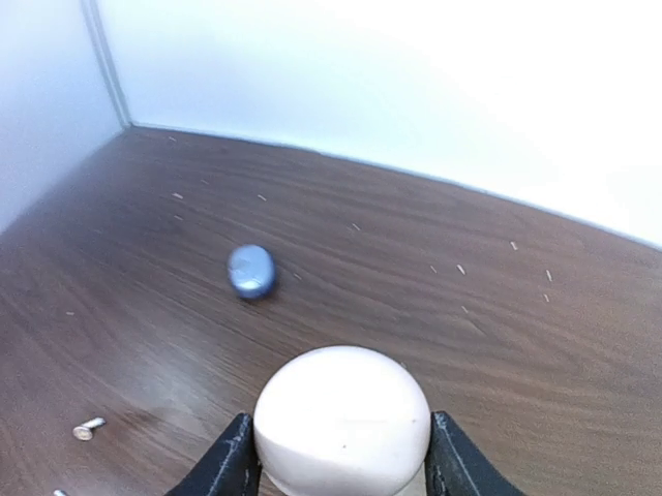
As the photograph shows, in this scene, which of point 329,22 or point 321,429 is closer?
point 321,429

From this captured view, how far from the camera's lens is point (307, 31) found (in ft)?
1.464

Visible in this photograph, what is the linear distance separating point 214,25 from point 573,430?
73.2cm

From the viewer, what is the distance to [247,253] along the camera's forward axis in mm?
372

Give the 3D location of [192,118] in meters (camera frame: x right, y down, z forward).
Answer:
(-0.296, -0.264, 0.653)

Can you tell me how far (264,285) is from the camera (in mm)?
350

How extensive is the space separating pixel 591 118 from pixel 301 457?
49.9 cm

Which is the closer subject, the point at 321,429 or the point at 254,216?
the point at 321,429

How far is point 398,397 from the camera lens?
0.084m

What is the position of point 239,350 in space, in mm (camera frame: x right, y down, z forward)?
(-93, 101, 320)

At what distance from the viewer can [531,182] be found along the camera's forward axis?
460 mm

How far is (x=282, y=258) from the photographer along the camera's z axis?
0.402 metres

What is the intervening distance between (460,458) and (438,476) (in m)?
0.011

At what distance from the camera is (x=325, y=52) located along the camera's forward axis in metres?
0.460

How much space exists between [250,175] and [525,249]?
409 mm

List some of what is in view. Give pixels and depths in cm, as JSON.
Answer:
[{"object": "cream case", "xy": [341, 424], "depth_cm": 7.9}]

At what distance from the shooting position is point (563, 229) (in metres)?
0.420

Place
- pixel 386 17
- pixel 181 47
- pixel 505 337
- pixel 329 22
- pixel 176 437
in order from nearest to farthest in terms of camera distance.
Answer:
1. pixel 176 437
2. pixel 505 337
3. pixel 386 17
4. pixel 329 22
5. pixel 181 47
